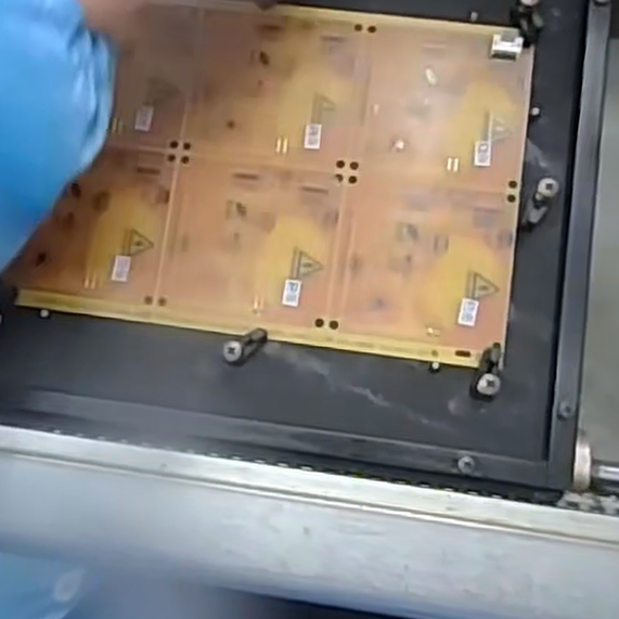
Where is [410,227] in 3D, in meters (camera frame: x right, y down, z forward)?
(0.041, -0.034, 0.353)

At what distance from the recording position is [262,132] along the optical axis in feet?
1.179

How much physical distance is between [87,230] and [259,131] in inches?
3.29

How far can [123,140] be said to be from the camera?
36.1cm

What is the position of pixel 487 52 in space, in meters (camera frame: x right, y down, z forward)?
(0.075, -0.108, 0.362)

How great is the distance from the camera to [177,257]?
1.162 feet

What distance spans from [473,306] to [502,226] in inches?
1.39

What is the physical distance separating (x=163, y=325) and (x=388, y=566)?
12.9 centimetres

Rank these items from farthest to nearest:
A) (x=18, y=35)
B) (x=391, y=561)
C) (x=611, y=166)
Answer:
1. (x=611, y=166)
2. (x=391, y=561)
3. (x=18, y=35)

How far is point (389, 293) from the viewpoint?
13.79 inches

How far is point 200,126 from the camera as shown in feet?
1.185

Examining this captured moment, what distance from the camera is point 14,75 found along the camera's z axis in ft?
0.781

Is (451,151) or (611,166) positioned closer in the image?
(451,151)

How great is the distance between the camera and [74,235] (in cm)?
35.5

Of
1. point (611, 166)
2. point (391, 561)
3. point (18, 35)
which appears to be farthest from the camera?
point (611, 166)

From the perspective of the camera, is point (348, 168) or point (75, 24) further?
point (348, 168)

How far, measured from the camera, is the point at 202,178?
0.358m

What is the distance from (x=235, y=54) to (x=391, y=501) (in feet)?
0.642

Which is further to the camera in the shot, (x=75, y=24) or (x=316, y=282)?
(x=316, y=282)

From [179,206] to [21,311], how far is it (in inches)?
3.08

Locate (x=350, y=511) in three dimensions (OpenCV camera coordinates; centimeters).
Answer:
(1.6, 7.7, 33.6)

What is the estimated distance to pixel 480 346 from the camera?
1.138 ft

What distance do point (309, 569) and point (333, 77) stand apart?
0.200 m
